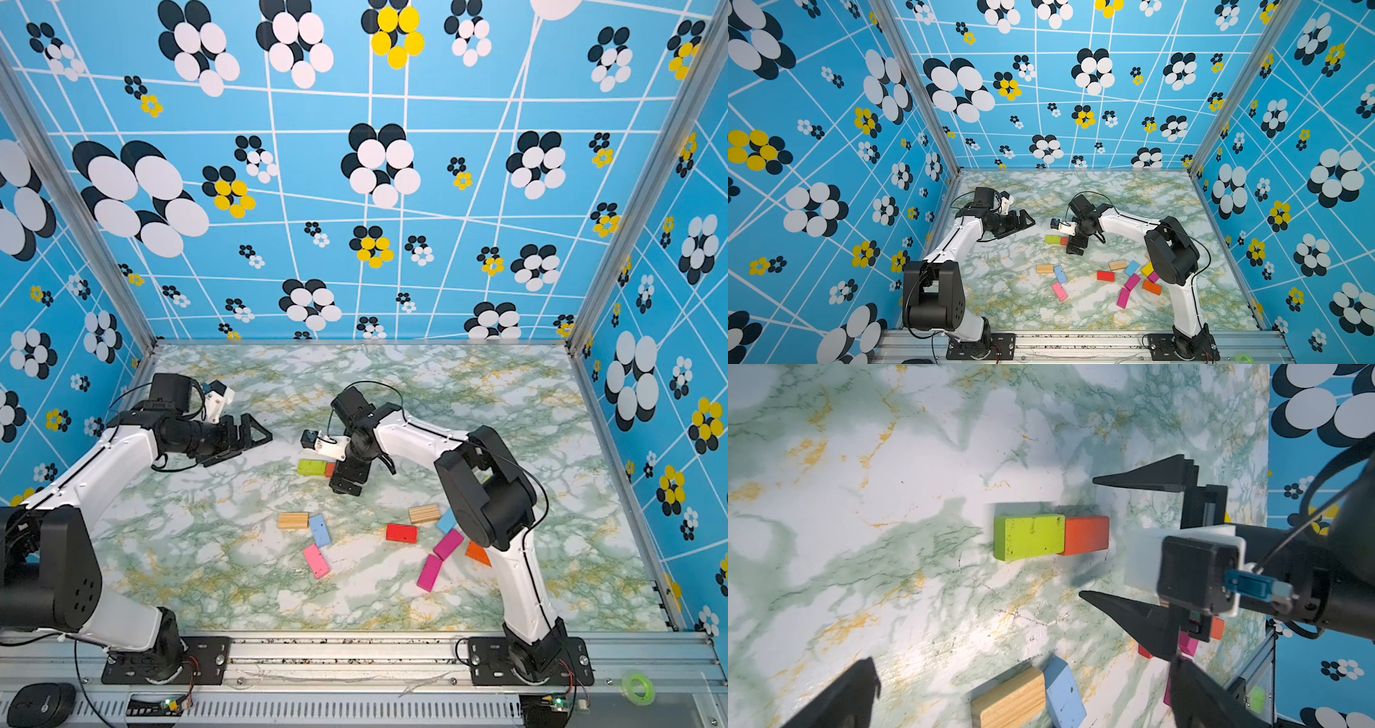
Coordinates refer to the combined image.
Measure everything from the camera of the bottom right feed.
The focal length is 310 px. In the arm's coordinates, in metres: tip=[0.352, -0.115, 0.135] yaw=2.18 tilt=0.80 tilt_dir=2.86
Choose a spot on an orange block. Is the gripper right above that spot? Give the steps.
Orange block: at (1086, 535)
Where the gripper would land: (895, 591)
Offset right in the image ≈ 0.159 m
Offset up in the image ≈ 0.023 m
Image right, in the arm's axes = (cos(yaw), sin(yaw)) = (cos(2.18), sin(2.18)) = (-0.572, 0.820)
Image up, in the arm's axes = (-sin(yaw), cos(yaw)) = (-0.820, -0.572)
Move = offset right × image right + offset up × image up = 0.159 × (-0.572, 0.820) + 0.023 × (-0.820, -0.572) = (-0.110, 0.117) m
Target = tip + move = (0.352, -0.115) + (-0.110, 0.117) = (0.242, 0.002) m
Distance to move = √((-0.110)² + 0.117²) = 0.161 m
Lined up (within 0.02 m)? 0.161 ≥ 0.02, so no
